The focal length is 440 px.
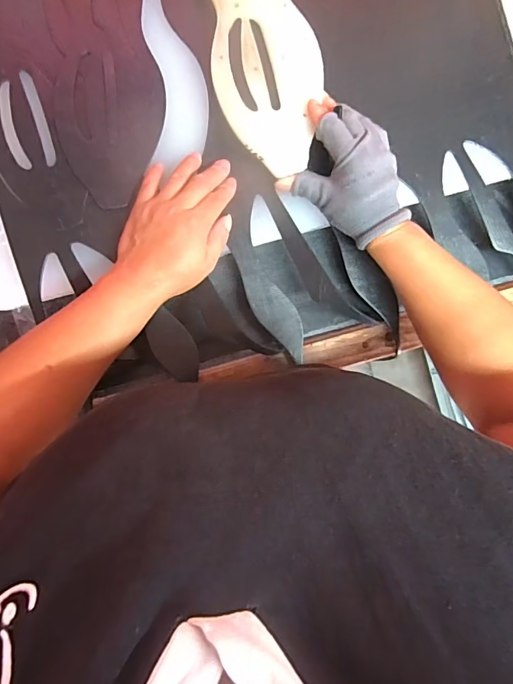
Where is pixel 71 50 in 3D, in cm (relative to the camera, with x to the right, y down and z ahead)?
(-16.9, -26.7, 37.3)

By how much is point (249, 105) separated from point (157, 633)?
38.6 cm

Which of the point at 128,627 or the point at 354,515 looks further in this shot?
the point at 354,515

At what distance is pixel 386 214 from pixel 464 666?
0.315 meters

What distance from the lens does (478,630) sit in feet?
0.534

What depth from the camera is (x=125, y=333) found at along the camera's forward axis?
1.147ft

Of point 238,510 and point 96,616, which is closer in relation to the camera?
point 96,616

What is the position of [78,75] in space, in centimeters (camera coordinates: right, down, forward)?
(-16.2, -24.4, 37.6)

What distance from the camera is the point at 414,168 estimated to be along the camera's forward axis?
0.437 metres

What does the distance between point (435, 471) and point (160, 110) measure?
0.371 m

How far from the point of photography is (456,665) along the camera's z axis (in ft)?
0.511

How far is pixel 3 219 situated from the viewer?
0.375 metres

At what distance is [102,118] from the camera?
381mm

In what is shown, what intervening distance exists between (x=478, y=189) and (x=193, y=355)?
33.4 centimetres

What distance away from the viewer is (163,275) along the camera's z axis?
360 millimetres

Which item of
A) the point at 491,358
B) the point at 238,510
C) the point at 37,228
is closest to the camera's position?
the point at 238,510

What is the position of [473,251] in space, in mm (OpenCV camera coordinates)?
(220, -94, 450)

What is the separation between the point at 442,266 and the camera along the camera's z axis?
1.200 ft

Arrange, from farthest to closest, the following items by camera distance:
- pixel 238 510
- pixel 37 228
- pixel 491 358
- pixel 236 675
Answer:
pixel 37 228 → pixel 491 358 → pixel 238 510 → pixel 236 675

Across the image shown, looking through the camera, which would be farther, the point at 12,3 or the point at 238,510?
the point at 12,3

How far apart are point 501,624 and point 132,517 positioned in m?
0.138

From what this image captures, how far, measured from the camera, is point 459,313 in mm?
354

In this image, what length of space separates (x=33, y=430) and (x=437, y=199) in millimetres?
411
